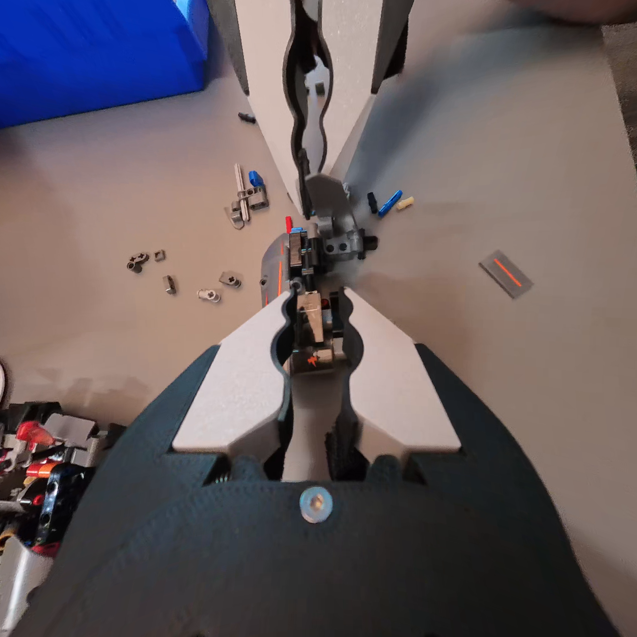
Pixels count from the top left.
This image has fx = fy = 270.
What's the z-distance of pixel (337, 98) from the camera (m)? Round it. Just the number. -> 0.13
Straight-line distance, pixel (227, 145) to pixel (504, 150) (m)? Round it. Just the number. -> 0.23
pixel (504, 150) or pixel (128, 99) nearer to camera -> pixel (504, 150)
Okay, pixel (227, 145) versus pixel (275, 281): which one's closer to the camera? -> pixel (275, 281)
